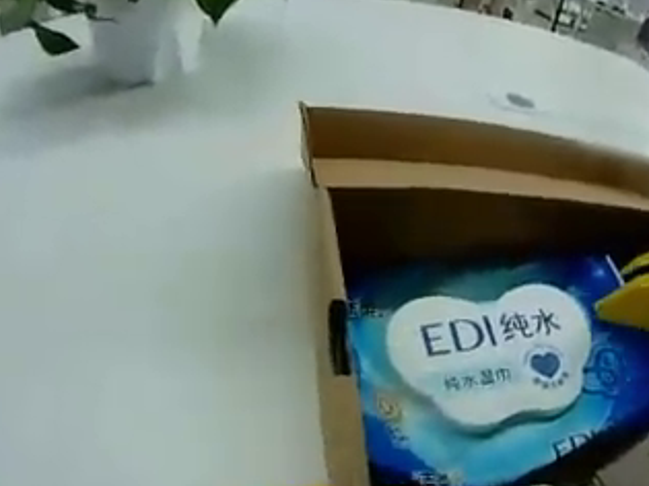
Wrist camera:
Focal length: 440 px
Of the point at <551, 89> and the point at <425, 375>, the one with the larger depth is the point at <551, 89>.
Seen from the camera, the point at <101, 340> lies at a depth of 22.7 cm.
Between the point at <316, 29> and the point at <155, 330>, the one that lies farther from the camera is the point at <316, 29>.
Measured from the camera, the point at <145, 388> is 20.8 cm away.
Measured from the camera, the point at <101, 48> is 44.6 cm away.
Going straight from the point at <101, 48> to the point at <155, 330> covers 40.2 cm.
